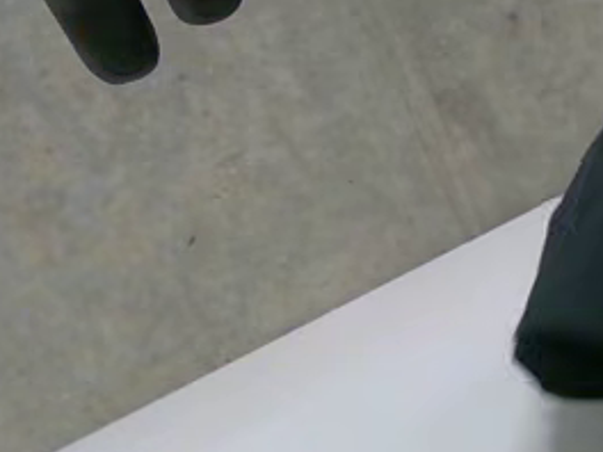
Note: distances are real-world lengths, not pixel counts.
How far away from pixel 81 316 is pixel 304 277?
170mm

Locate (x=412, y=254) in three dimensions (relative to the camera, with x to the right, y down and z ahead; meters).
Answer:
(0.093, 0.024, 0.741)

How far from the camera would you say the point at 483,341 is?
1.708 feet

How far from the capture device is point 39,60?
686mm

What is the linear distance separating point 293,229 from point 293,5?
171 mm

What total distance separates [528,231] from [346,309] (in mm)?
158

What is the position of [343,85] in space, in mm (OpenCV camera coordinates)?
(35, -109, 716)

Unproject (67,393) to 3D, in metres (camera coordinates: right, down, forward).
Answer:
(-0.174, 0.129, 0.720)

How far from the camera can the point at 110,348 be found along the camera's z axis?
2.361 ft

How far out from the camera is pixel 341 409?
0.522 metres

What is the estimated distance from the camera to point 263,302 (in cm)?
72.9

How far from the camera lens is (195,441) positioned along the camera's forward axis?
1.939 feet

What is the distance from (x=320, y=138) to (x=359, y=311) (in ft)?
0.459

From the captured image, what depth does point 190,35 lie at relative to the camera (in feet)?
2.279

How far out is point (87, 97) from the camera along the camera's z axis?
693mm

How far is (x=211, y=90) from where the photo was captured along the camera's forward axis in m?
0.704
